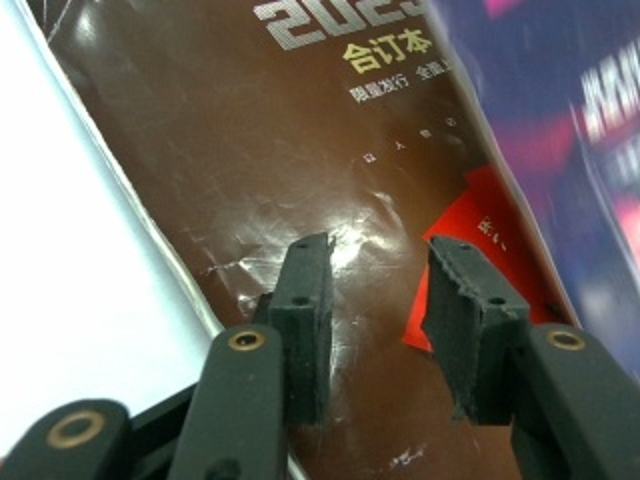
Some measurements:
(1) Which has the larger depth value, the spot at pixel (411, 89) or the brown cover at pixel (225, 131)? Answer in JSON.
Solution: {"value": "spot at pixel (411, 89)"}
